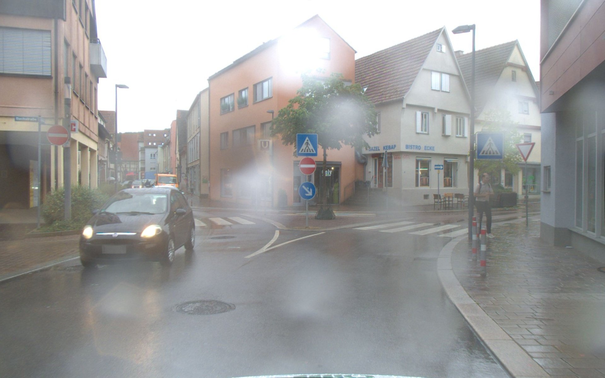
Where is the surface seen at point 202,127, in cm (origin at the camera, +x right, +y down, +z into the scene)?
(-1028, -545, 4986)

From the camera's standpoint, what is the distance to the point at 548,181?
14.9 meters

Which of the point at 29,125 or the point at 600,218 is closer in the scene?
the point at 600,218

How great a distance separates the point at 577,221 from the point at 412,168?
20.9 meters

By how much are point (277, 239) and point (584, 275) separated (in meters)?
7.85

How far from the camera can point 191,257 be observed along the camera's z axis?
10.6 metres

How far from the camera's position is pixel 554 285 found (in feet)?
26.1

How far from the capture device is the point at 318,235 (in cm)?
1526

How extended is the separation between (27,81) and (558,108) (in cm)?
1645

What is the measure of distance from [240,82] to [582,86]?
31812mm

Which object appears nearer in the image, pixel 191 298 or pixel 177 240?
pixel 191 298

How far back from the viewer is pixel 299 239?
14.3 meters

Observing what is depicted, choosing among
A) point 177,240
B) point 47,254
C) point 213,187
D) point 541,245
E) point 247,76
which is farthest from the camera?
point 213,187

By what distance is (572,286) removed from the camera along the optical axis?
779 cm

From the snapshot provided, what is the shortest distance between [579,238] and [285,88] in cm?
2360

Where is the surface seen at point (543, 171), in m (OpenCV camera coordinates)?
(7.00, -0.40, 15.07)

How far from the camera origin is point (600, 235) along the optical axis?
35.6 feet

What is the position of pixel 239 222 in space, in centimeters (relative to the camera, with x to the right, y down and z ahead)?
(-267, 138, 1997)

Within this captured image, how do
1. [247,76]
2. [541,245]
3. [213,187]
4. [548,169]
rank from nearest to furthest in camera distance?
1. [541,245]
2. [548,169]
3. [247,76]
4. [213,187]

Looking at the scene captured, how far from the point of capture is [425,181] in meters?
34.9

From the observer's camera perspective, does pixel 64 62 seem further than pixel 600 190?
Yes

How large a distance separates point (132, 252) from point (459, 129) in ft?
102

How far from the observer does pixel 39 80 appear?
14909mm
